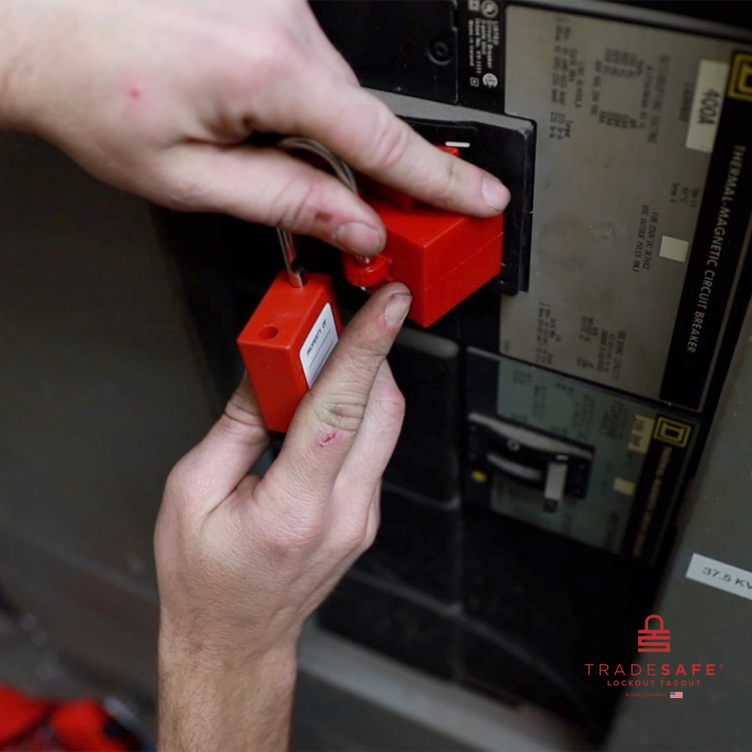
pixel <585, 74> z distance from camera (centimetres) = 35.5
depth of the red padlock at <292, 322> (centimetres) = 39.4
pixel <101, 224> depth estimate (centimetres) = 44.2
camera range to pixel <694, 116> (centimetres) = 34.6
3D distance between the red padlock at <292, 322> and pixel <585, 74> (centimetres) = 11.7
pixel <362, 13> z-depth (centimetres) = 37.6
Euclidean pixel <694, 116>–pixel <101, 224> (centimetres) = 21.0
